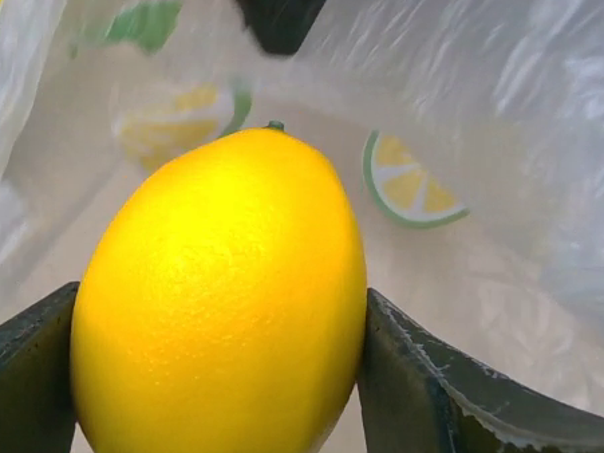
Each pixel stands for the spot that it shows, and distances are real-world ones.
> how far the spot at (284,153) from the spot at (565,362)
8.2 inches
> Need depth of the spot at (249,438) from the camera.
4.0 inches
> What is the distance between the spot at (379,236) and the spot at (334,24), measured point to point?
4.8 inches
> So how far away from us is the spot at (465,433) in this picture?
3.0 inches
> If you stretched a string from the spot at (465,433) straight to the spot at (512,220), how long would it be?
9.4 inches
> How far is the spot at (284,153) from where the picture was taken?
4.9 inches
